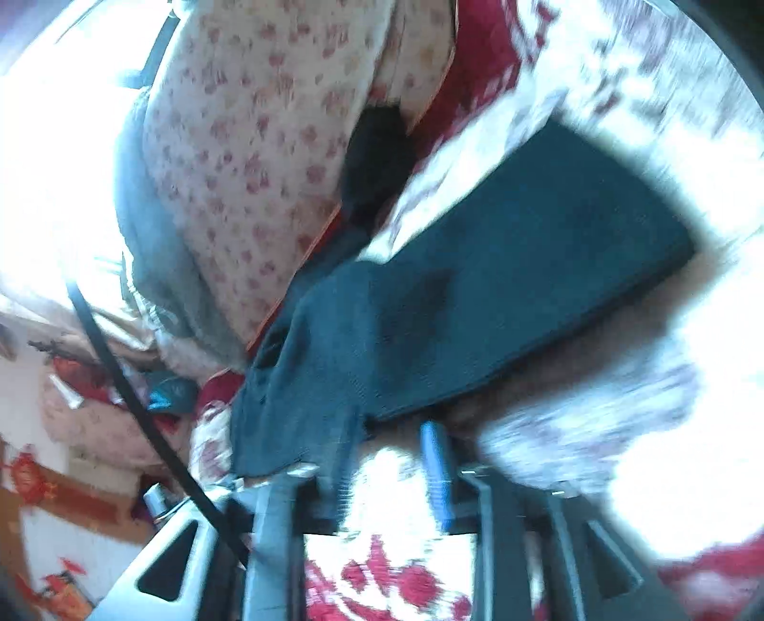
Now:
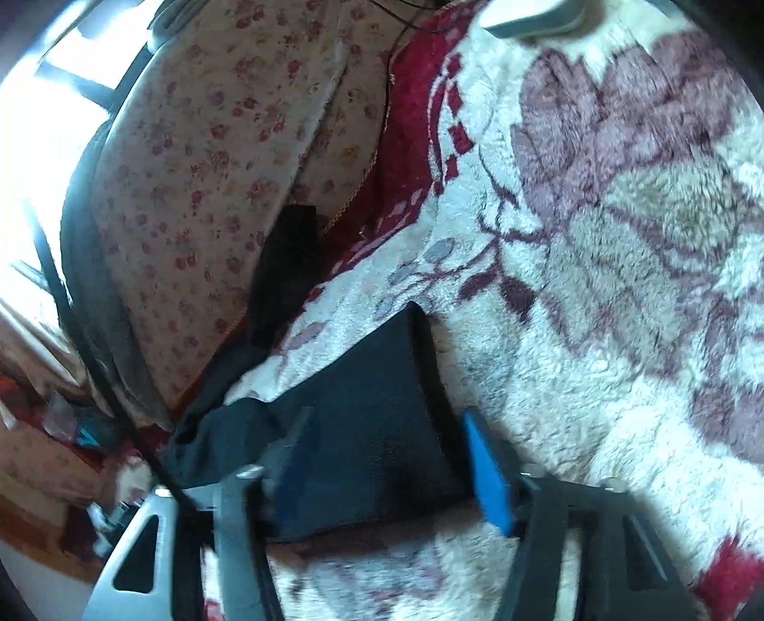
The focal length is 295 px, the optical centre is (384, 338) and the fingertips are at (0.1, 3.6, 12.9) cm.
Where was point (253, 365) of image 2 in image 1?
[352, 255]
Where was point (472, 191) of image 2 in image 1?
[569, 51]
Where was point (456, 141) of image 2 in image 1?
[540, 16]
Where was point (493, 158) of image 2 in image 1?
[582, 18]
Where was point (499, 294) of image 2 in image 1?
[631, 110]
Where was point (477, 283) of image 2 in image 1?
[605, 105]
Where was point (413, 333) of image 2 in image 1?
[563, 137]
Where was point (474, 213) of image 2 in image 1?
[578, 66]
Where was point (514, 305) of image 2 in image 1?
[649, 113]
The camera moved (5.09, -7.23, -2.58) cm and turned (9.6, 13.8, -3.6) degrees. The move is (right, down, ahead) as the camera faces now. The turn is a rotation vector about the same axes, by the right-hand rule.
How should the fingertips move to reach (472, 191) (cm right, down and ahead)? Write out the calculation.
In image 1: (569, 51)
Lens distortion: too large to triangulate
Estimated depth ≈ 18.6 cm
Right of the camera ≈ 6.3 cm
Down from the camera ≈ -10.6 cm
Offset = (right, down, depth) - fingertips = (6.3, -10.6, 18.6) - (0.1, 3.6, 12.9) = (6.2, -14.2, 5.7) cm
Between the fingers? no
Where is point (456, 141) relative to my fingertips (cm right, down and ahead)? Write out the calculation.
In image 1: (540, 16)
Lens distortion: too large to triangulate
Estimated depth ≈ 18.1 cm
Right of the camera ≈ 5.4 cm
Down from the camera ≈ -14.9 cm
Offset = (right, down, depth) - fingertips = (5.4, -14.9, 18.1) - (0.1, 3.6, 12.9) = (5.3, -18.5, 5.2) cm
Between the fingers? no
